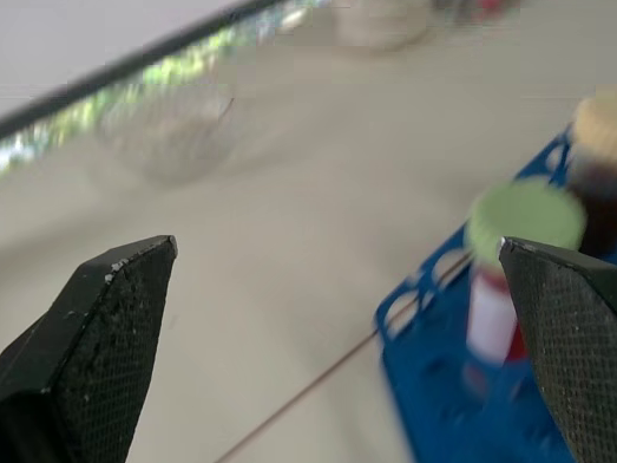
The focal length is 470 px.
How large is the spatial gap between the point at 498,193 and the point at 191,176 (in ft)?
0.95

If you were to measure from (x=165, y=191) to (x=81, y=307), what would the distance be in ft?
1.11

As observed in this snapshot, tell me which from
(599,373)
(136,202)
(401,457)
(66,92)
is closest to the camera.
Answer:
(599,373)

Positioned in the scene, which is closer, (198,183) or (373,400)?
(373,400)

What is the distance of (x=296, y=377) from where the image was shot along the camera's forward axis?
25.6cm

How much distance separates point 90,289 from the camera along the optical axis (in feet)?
0.22

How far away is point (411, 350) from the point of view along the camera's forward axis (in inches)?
8.74

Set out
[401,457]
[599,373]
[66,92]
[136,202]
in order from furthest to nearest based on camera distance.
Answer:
[66,92] > [136,202] > [401,457] > [599,373]

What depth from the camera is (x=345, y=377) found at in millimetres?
250

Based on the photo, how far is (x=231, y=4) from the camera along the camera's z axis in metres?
0.67

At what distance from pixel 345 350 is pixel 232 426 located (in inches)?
2.83

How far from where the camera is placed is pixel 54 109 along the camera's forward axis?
60.6 centimetres

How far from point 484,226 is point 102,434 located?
13.0 cm

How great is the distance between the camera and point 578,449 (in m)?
0.08

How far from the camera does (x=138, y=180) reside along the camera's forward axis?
40.4 centimetres

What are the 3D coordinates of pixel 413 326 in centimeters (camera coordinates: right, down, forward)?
(5.1, 4.6, 22.9)

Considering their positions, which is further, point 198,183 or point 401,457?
point 198,183

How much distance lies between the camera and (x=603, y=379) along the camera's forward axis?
0.229ft

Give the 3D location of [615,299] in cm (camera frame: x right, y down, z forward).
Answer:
(4.5, 1.0, 7.0)

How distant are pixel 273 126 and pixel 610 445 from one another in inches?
15.01

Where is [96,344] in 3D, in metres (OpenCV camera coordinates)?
(-0.030, 0.016, 0.064)

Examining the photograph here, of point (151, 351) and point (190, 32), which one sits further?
point (190, 32)

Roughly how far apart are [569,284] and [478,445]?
0.14 m
